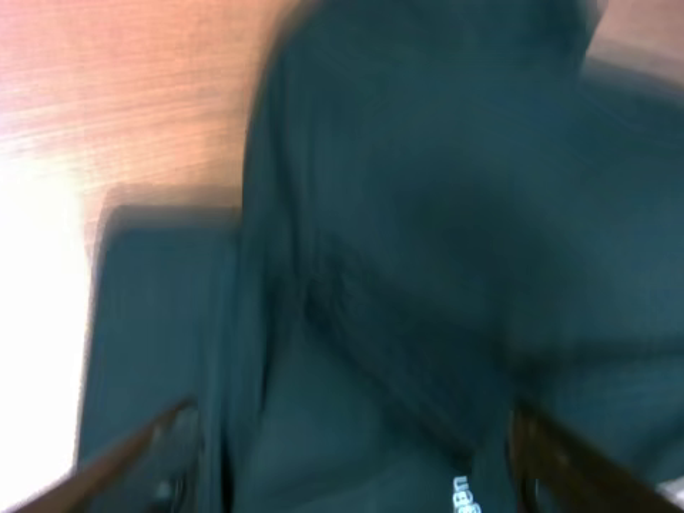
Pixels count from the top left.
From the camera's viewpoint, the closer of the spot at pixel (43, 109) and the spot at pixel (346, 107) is the spot at pixel (43, 109).
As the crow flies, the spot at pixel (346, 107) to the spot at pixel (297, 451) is 20.2 cm.
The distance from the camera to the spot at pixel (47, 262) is 22.8 cm.
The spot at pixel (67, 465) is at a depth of 22.4 cm.
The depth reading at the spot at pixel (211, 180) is 25.2 cm.
